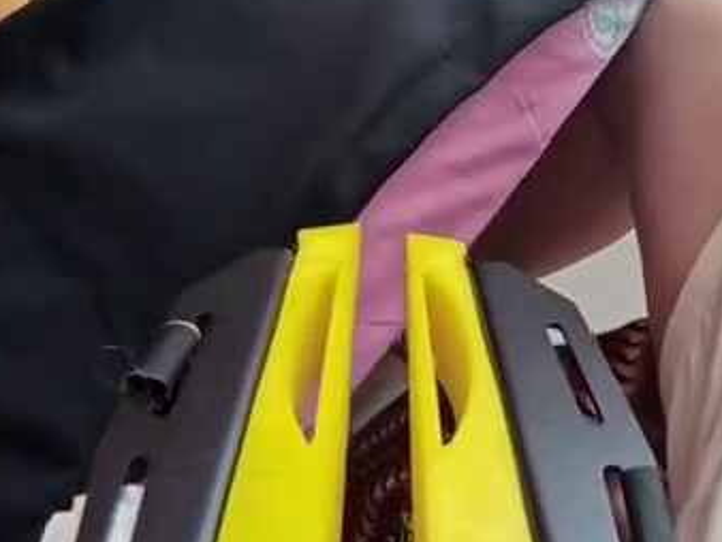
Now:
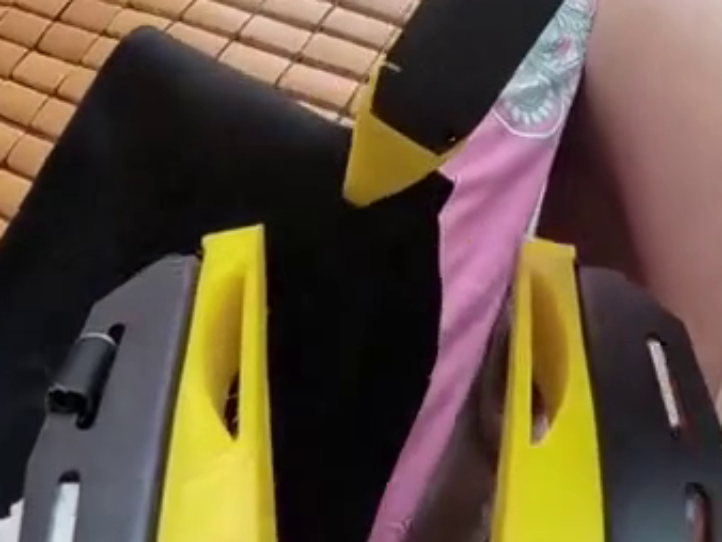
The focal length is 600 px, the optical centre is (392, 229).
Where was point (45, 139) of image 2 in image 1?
out of view
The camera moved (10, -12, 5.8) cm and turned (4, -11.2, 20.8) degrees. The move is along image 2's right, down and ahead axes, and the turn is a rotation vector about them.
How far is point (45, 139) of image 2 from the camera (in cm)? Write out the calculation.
Same point in image 1: out of view, so can't triangulate
Depth ≈ 32.8 cm
